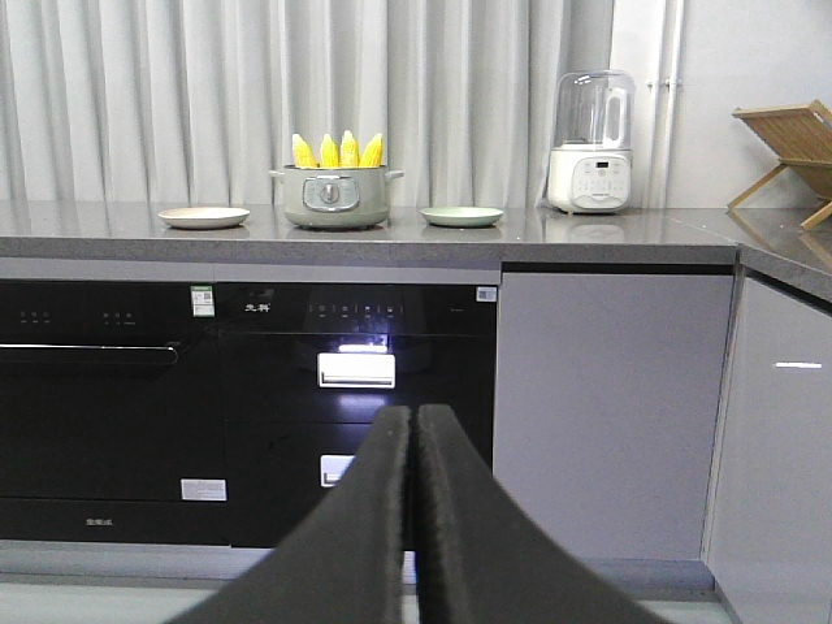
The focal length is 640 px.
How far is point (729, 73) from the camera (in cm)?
178.8
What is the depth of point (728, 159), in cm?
184.5
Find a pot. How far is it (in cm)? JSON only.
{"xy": [336, 196], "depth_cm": 136.3}
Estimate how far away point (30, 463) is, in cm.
143.7
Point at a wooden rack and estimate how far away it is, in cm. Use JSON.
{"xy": [785, 144], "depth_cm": 166.4}
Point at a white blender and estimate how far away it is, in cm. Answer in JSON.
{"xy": [593, 144], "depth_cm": 168.9}
